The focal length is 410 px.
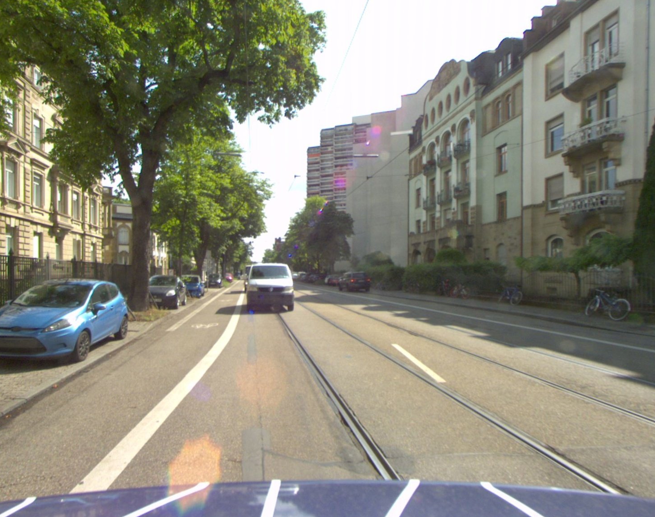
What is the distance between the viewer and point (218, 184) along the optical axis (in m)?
23.5

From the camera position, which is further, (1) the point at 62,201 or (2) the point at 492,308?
(1) the point at 62,201

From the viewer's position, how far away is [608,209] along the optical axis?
22.4 meters

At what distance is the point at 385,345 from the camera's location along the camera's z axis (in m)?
9.37

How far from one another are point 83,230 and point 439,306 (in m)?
28.1

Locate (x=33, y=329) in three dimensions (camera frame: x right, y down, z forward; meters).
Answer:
(-4.95, 1.19, 6.24)

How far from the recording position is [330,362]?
747 centimetres

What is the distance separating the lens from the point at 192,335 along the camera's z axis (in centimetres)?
1074

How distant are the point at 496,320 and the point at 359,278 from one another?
19.7 m

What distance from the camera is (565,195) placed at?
85.1 feet

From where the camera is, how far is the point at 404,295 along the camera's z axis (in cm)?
2888

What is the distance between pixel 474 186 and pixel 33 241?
32.1 m

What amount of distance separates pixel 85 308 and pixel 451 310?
1514 cm

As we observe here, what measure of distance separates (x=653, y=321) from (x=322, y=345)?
10.7m

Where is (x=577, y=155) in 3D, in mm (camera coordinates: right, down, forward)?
(12960, -5388, 23751)

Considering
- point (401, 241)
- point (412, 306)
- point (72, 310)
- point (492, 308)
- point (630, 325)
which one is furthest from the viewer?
point (401, 241)

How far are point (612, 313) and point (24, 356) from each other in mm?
16250

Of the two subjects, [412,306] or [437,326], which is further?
[412,306]

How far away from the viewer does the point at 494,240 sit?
106 feet

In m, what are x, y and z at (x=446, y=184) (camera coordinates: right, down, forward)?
(10.56, -6.67, 39.58)

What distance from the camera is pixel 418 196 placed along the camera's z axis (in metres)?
46.9

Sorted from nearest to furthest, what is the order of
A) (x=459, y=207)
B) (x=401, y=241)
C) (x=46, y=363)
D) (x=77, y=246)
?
(x=46, y=363) → (x=77, y=246) → (x=459, y=207) → (x=401, y=241)
